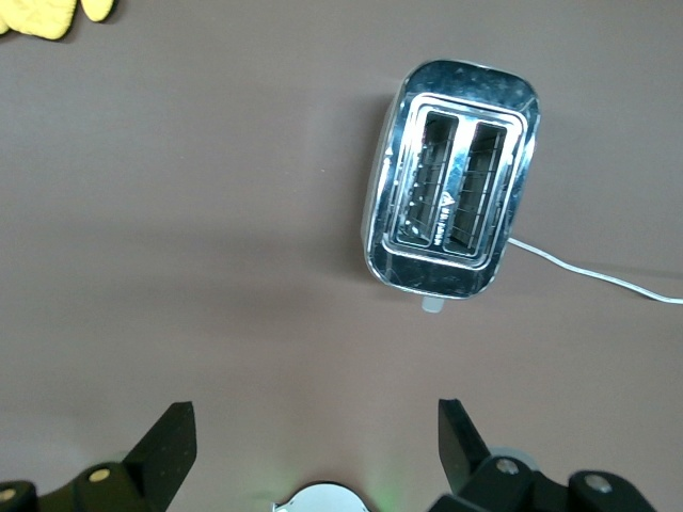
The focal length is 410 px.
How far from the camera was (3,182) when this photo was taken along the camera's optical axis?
617mm

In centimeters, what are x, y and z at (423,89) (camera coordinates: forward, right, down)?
(41.7, 8.0, -17.1)

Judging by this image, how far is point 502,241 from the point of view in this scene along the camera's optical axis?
0.450m

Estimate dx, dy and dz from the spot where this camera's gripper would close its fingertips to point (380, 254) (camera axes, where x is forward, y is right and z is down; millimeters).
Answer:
(286, 50, -63)

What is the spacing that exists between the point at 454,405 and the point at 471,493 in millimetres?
51

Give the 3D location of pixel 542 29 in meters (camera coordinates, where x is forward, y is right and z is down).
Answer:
(0.575, 0.279, -0.321)

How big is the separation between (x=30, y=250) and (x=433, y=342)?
0.650m

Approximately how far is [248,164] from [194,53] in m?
0.171

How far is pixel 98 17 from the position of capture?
0.568m

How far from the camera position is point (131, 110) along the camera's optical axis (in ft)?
1.968

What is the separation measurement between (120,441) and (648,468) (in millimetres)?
904

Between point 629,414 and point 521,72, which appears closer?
point 521,72

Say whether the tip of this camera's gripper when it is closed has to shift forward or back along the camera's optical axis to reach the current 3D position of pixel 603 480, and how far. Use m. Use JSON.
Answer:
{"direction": "back", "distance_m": 0.069}

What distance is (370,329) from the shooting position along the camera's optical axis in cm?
65.9

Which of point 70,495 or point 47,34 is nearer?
point 70,495

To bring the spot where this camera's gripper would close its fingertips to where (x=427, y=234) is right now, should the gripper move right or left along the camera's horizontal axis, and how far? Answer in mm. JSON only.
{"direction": "right", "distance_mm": 105}

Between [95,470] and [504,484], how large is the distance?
0.102 metres

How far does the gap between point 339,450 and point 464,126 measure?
555 mm

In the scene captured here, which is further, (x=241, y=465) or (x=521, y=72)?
(x=241, y=465)

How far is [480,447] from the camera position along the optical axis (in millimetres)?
115

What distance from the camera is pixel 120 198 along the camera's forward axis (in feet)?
2.044

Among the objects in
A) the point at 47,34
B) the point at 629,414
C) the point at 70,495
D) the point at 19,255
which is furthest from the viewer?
the point at 629,414

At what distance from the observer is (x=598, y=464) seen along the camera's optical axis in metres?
0.699

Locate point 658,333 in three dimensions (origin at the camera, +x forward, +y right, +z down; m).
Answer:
(0.654, 0.503, 0.121)

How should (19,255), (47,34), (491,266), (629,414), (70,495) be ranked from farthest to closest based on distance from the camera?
1. (629,414)
2. (19,255)
3. (47,34)
4. (491,266)
5. (70,495)

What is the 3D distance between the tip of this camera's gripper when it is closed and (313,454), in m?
0.607

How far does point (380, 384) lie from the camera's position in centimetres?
67.6
